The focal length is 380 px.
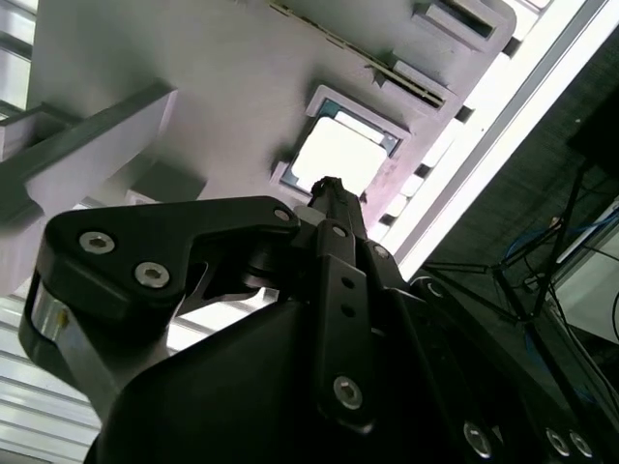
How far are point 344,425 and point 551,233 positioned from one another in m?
1.222

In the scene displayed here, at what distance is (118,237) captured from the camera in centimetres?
8.0

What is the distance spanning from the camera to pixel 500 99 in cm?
21.3

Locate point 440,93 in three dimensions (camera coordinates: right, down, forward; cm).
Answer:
(6.4, -6.5, 18.3)

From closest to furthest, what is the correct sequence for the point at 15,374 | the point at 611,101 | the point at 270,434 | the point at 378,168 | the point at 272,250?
the point at 270,434 < the point at 272,250 < the point at 378,168 < the point at 15,374 < the point at 611,101

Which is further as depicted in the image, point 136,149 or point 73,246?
point 136,149

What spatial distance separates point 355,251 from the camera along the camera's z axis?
0.392 feet

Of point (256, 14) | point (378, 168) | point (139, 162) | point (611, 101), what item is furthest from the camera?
point (611, 101)

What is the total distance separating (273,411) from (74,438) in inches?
18.54

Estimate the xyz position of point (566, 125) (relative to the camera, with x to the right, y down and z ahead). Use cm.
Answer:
(70.6, -28.4, 103.7)

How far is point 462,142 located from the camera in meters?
0.227

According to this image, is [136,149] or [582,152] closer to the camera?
[136,149]

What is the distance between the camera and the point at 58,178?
0.126 meters

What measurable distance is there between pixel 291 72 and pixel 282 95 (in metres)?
0.013

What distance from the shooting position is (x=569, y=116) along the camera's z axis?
3.357 ft

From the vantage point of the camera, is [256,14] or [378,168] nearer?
[256,14]

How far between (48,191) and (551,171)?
127.9cm

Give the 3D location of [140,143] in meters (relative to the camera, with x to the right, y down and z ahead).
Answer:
(-0.086, -0.044, 0.196)

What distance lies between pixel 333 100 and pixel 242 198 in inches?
4.21

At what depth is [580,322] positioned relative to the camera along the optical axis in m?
1.239

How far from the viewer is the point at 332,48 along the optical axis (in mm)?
197

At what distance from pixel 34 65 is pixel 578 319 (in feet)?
4.927

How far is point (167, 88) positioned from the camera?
0.210 meters
